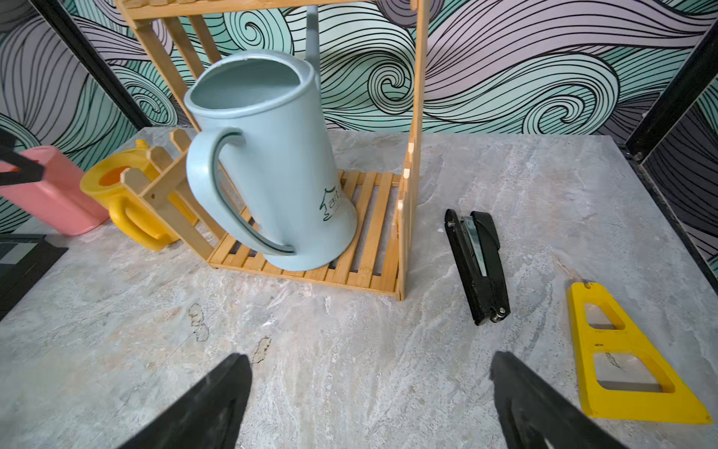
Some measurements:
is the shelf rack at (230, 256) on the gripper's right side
no

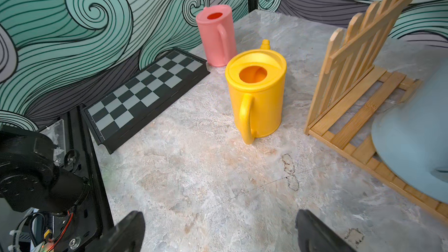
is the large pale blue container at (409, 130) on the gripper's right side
yes

